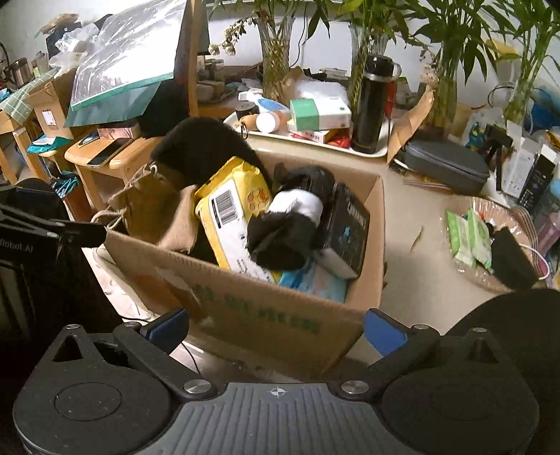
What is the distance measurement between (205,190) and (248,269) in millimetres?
96

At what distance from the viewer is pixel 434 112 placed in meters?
0.600

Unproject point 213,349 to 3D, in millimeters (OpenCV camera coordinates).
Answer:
(-84, 152, 306)

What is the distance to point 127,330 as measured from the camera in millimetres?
76

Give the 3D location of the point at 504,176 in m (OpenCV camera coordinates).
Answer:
(0.585, -0.145, 0.514)

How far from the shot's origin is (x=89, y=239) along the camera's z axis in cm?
17.4

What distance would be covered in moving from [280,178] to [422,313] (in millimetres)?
291

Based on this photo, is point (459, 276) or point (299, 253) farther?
point (459, 276)

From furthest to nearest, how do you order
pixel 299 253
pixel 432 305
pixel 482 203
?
1. pixel 482 203
2. pixel 432 305
3. pixel 299 253

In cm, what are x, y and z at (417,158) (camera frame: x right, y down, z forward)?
(29.4, -15.2, 51.1)

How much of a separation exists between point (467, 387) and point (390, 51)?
1.259 metres

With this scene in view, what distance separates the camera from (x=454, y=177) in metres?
0.484

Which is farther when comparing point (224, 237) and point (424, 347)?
point (224, 237)

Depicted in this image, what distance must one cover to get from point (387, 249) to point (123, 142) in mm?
790

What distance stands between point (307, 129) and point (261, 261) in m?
0.484

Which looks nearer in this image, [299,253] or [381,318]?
[381,318]

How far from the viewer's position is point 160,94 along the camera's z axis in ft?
2.272

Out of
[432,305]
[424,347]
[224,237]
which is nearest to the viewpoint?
[424,347]

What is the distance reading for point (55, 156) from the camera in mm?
787

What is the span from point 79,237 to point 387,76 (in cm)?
57.7

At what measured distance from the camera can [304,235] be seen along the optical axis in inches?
7.72

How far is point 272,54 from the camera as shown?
2.156ft

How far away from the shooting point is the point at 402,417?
0.041 metres
